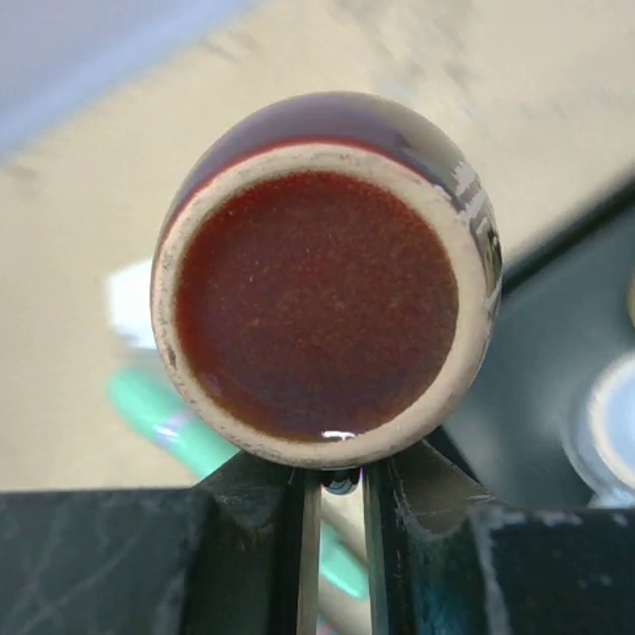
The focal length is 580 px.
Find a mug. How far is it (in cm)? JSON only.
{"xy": [327, 267], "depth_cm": 7.0}
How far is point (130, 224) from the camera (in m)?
0.493
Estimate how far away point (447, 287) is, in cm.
7.1
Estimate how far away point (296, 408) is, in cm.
7.5
